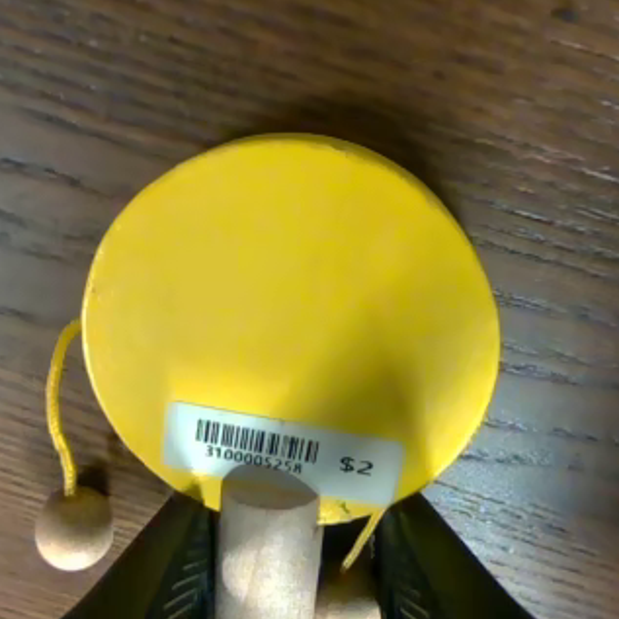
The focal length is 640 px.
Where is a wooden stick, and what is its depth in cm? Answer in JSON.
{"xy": [268, 522], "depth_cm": 7.6}
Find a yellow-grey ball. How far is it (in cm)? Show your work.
Location: (73, 520)
Opposite edges: (36, 530), (112, 530)
Span in pixels = 112 - 36 = 76 px
Real span: about 1.1 cm
Distance from the camera = focal length * real span / span in pixels = 640 * 1.1 / 76 = 9.3 cm
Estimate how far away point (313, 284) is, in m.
0.071
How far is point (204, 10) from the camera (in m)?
0.070
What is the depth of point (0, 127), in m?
0.077
